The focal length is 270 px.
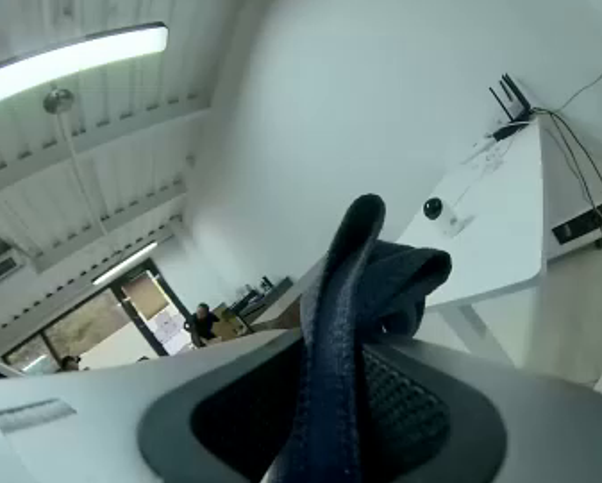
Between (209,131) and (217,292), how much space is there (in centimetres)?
301.9

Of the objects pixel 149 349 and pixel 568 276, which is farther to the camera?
pixel 149 349

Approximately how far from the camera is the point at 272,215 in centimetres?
285.5

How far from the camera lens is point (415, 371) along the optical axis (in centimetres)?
7.4

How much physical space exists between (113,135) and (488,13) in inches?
110.61

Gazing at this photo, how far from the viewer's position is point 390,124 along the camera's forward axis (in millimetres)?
1511

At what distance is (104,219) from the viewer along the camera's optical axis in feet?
10.934

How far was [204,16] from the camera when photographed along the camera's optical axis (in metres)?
1.631

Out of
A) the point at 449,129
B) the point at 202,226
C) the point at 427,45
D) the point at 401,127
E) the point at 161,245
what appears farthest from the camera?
the point at 161,245

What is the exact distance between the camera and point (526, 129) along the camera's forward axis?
81.2 centimetres

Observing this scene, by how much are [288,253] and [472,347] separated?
2475mm

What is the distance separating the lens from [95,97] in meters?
1.679

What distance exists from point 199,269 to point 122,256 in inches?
53.08

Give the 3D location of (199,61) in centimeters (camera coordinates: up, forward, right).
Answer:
(156.9, 206.0, -95.9)

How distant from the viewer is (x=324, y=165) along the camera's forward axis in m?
2.046

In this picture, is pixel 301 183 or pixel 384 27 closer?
pixel 384 27

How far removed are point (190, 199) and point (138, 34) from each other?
9.947 feet

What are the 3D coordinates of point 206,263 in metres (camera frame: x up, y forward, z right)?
(-0.433, 4.974, -1.744)

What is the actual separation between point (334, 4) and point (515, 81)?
3.733 feet

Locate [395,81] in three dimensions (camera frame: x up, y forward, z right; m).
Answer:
(0.921, 1.333, 0.540)

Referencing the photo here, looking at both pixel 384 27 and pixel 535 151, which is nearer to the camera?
pixel 535 151

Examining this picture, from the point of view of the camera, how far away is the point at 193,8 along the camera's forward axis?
59.12 inches

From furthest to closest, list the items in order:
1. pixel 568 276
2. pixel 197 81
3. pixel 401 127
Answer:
pixel 197 81 → pixel 401 127 → pixel 568 276
